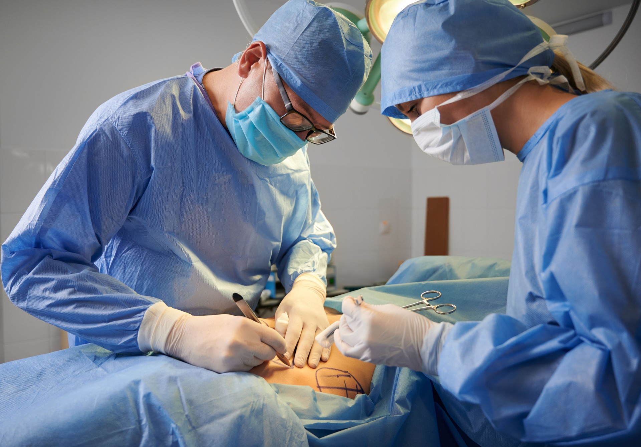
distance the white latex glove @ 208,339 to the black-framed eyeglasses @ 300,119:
15.1 inches
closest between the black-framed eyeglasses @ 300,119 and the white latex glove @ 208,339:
the white latex glove
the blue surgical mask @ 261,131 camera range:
34.0 inches
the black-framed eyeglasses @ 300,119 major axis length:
6.1 inches
